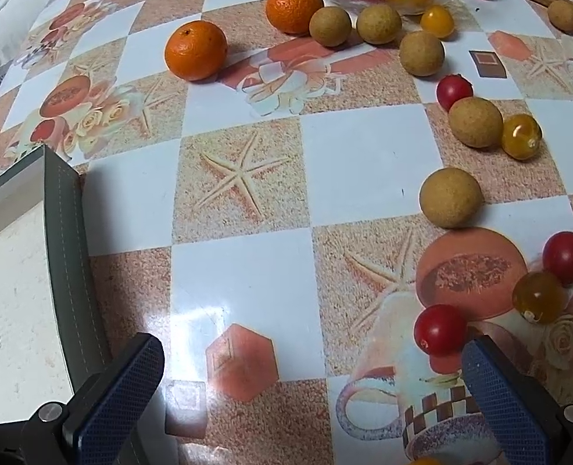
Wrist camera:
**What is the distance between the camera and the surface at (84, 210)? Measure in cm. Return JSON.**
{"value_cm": 18.2}

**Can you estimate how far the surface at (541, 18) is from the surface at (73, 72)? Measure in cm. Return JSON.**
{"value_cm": 38.0}

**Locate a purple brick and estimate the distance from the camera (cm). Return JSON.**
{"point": null, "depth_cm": null}

